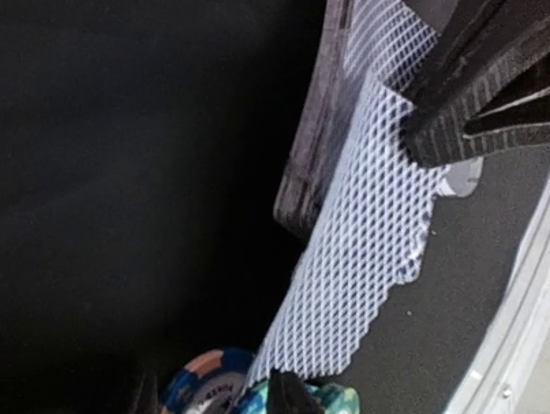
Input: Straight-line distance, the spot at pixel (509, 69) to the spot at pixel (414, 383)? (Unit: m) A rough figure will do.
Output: 0.14 metres
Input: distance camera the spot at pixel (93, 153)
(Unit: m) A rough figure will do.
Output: 0.09 metres
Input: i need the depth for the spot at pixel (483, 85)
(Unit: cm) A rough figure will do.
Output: 10 centimetres
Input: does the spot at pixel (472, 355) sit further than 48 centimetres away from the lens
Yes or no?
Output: no
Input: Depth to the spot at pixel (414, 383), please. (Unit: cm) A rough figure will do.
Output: 19 centimetres
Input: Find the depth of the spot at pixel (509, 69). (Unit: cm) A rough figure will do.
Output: 10 centimetres
